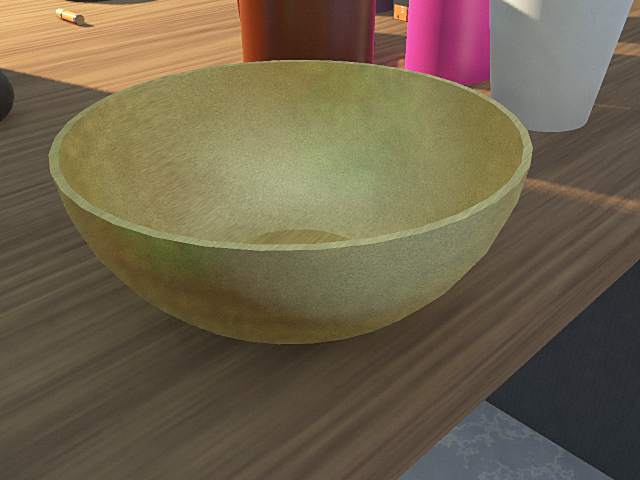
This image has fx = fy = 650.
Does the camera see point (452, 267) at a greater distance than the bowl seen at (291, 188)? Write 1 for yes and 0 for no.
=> 0
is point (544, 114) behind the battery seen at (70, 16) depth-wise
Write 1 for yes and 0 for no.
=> 0
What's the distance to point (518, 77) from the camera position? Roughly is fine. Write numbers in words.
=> Forty-one centimetres.
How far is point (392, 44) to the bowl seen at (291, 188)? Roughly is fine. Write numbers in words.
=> Thirty-three centimetres.
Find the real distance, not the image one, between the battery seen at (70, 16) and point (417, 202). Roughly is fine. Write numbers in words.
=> Fifty-two centimetres.
